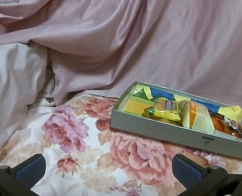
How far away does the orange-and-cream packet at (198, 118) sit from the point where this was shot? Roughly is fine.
about 34 cm

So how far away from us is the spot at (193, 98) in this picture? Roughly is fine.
about 56 cm

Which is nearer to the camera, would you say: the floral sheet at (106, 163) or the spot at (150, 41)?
the floral sheet at (106, 163)

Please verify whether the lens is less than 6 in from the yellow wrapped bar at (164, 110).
nope

